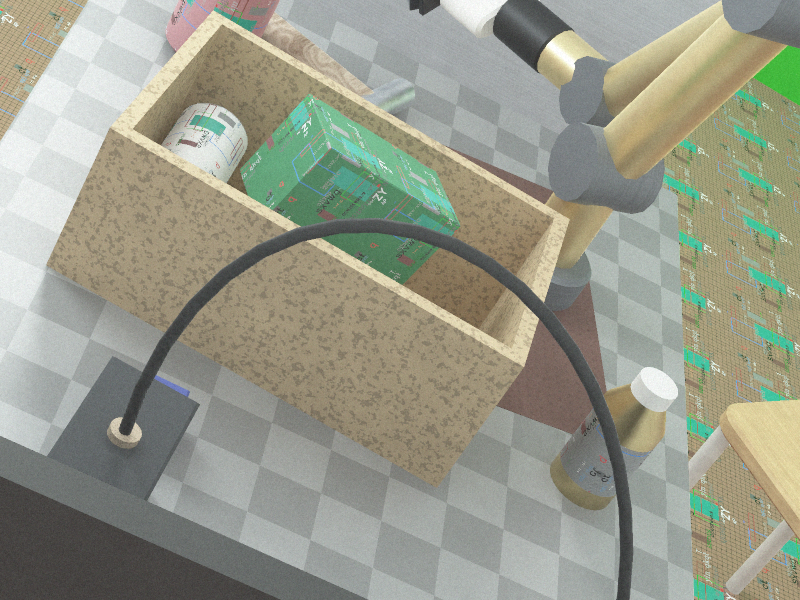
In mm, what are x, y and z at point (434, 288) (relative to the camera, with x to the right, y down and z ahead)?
(26, -9, 1268)

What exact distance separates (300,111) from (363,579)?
0.309 meters

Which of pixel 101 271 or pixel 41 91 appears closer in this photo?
pixel 101 271

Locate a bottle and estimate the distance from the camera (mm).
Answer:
(636, 432), 1141 mm

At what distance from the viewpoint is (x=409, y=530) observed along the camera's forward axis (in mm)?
1081

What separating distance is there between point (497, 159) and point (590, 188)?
0.777 ft

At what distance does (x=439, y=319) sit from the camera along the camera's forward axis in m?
1.054

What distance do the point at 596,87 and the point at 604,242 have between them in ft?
0.466

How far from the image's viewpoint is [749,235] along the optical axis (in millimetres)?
3812

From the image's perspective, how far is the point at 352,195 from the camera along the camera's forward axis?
1.090m

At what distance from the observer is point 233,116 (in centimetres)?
119.1

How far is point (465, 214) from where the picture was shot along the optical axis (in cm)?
122.9

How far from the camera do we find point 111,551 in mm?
656

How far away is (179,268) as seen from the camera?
3.545ft

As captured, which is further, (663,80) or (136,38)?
(136,38)

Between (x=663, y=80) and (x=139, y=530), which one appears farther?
(x=663, y=80)

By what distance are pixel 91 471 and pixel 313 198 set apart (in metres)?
0.281

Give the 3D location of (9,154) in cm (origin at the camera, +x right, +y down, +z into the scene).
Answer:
(-27.4, -10.2, 117.3)
